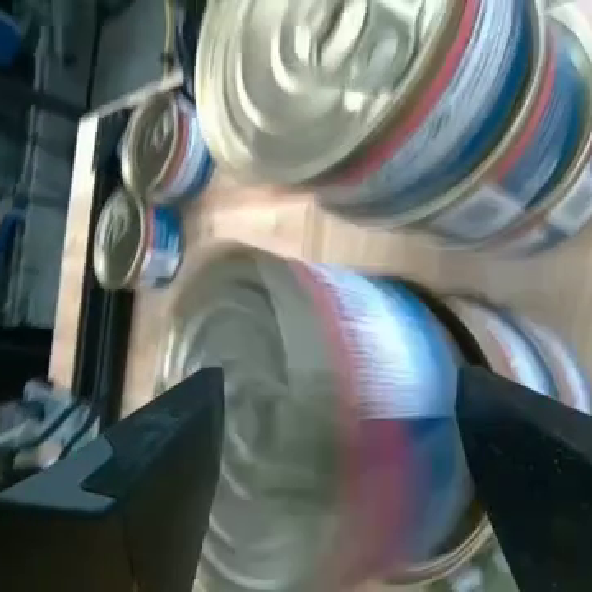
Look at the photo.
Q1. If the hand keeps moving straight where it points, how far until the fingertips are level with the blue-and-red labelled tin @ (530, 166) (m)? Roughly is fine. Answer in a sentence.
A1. The blue-and-red labelled tin @ (530, 166) is 0.06 metres ahead.

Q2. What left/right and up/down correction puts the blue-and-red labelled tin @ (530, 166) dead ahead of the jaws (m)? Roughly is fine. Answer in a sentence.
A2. That's 0.05 metres to the right and 0.04 metres up.

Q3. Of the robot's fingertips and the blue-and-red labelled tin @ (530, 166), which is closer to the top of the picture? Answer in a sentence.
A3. The blue-and-red labelled tin @ (530, 166) is closer to the top edge than the robot's fingertips.

